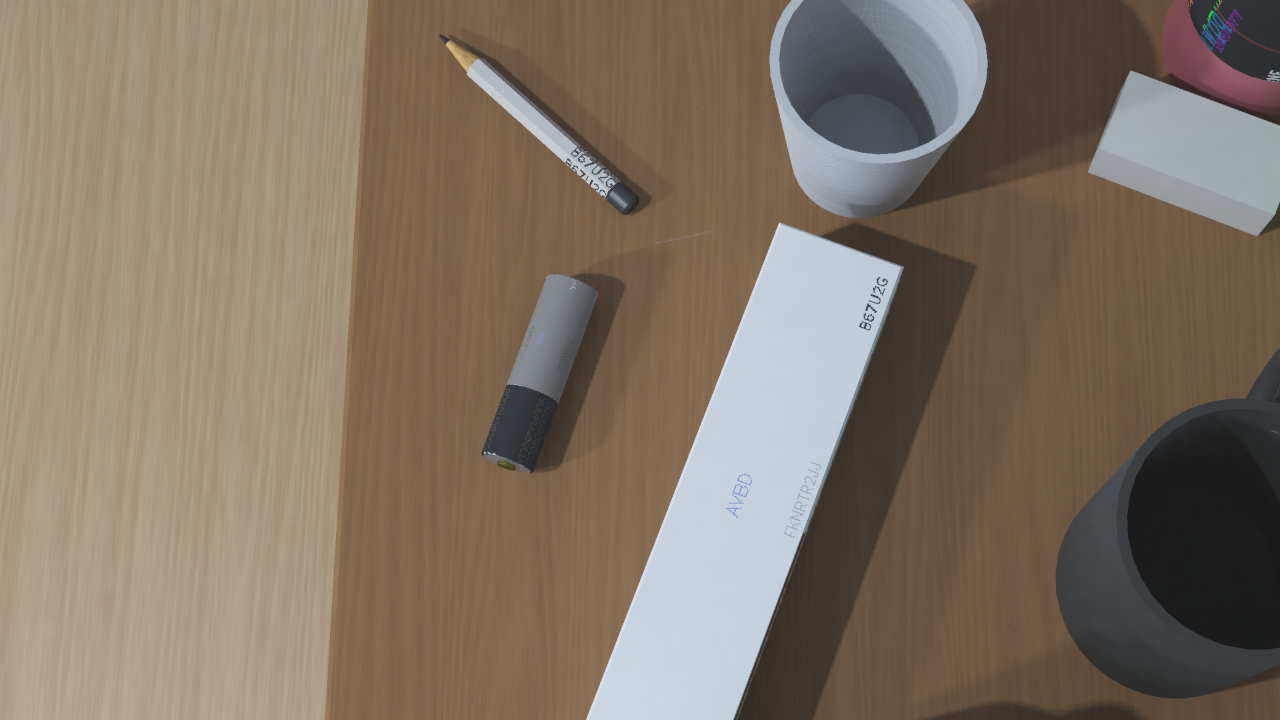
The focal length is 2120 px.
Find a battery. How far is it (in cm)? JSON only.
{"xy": [540, 373], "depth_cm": 69.7}
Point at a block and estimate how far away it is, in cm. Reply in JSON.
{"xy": [1192, 153], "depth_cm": 70.6}
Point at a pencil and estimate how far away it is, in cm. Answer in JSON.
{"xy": [545, 129], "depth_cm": 73.0}
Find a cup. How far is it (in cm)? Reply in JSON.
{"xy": [873, 95], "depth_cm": 73.4}
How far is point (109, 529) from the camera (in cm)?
155.7
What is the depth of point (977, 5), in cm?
74.6
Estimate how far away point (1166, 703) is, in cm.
68.3
